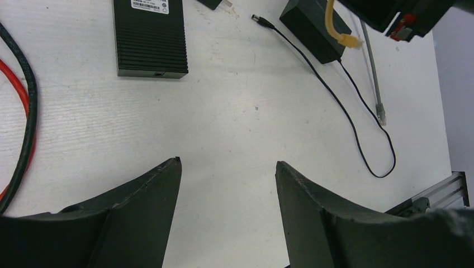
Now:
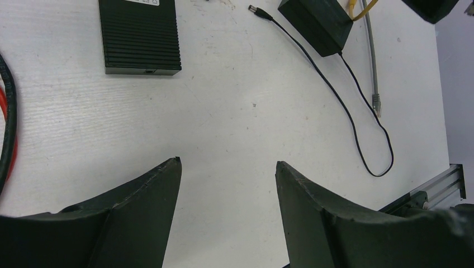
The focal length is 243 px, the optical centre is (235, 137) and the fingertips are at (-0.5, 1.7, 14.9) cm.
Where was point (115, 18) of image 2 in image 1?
[128, 24]
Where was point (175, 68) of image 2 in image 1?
[182, 72]
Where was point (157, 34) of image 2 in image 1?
[166, 40]
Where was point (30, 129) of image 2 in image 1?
[48, 125]
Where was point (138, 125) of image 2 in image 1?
[146, 125]
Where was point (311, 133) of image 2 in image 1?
[311, 137]
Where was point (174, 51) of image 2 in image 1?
[182, 55]
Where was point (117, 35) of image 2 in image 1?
[129, 40]
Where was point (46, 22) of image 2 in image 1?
[66, 28]
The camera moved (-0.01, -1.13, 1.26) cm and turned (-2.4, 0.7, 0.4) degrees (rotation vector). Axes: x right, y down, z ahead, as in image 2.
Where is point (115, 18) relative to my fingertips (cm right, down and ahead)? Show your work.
In image 1: (128, 24)
Lens distortion: small
Corrected for the turn = (128, 24) rotated by (2.4, -0.7, -0.4) degrees = (121, 11)
Disparity in y = 11 - 18 = -7 px, too small to triangulate
Estimated depth ≈ 20.6 cm
Right of the camera ≈ -10.3 cm
Down from the camera ≈ -10.2 cm
From the fingertips = (right, down, depth) - fingertips = (-10.3, -10.2, 20.6) - (-0.5, 1.7, 14.9) = (-9.8, -11.9, 5.7) cm
Between the fingers? no
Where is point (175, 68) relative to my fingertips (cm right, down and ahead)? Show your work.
In image 1: (182, 72)
Lens distortion: small
Corrected for the turn = (182, 72) rotated by (2.4, -0.7, -0.4) degrees = (178, 61)
Disparity in y = 61 - 68 = -7 px, too small to triangulate
Estimated depth ≈ 23.1 cm
Right of the camera = (x - centre x) · depth / focal length = (175 - 235) · 23.1 / 243 = -5.7 cm
Down from the camera = (y - centre y) · depth / focal length = (68 - 137) · 23.1 / 243 = -6.6 cm
From the fingertips = (right, down, depth) - fingertips = (-5.7, -6.6, 23.1) - (-0.5, 1.7, 14.9) = (-5.2, -8.3, 8.2) cm
Between the fingers? no
